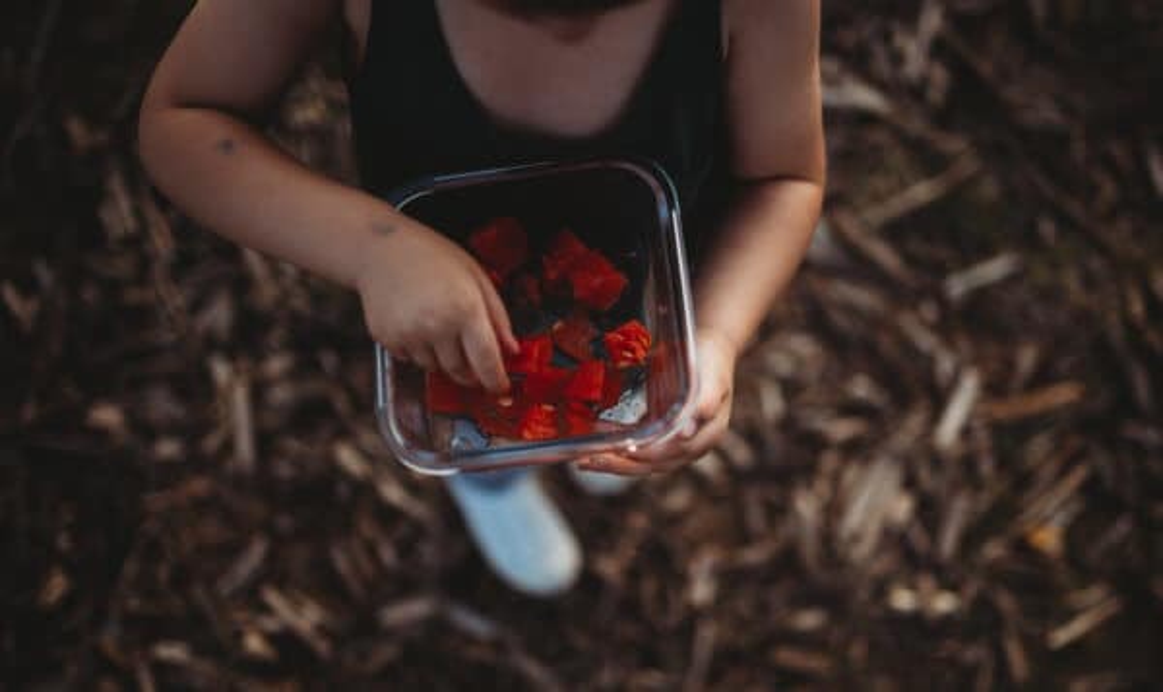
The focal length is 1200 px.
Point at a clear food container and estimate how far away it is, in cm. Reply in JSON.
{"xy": [648, 295], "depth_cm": 59.7}
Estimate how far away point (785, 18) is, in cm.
54.0
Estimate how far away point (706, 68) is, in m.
0.555
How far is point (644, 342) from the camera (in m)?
0.579
